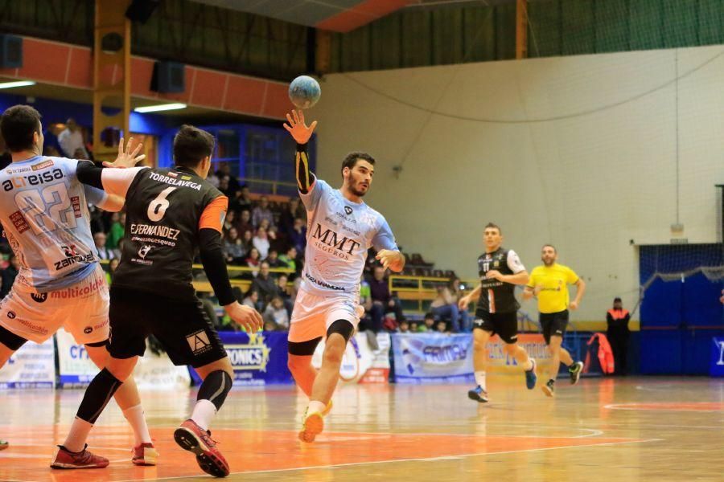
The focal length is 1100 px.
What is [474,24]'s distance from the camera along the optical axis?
34.3 m

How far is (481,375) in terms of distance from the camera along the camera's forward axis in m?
16.2

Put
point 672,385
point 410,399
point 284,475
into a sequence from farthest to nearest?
point 672,385 → point 410,399 → point 284,475

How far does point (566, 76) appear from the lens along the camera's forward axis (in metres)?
32.6

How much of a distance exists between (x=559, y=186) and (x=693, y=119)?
429 centimetres

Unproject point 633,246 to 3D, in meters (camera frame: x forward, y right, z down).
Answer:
(31.52, 7.79, 0.15)

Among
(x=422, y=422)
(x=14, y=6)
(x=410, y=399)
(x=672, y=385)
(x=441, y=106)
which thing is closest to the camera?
(x=422, y=422)

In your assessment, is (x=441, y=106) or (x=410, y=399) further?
(x=441, y=106)

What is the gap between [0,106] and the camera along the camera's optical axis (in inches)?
1182

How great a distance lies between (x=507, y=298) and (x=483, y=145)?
59.1ft

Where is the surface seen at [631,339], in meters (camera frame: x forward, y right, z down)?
(31.58, 7.74, 2.83)

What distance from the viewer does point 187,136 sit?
6766 millimetres

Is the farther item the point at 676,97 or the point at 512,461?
the point at 676,97

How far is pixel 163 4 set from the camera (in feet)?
105

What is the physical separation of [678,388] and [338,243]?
575 inches

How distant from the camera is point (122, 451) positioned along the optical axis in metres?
8.16

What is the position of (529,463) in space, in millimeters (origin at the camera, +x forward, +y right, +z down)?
(7199, 1100, 1459)

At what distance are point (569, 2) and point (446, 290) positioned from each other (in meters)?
10.4

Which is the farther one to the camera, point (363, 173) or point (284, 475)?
point (363, 173)

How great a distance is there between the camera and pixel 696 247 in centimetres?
3078

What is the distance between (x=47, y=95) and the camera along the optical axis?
103 feet

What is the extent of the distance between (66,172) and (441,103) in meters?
27.9

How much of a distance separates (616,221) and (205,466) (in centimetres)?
2697
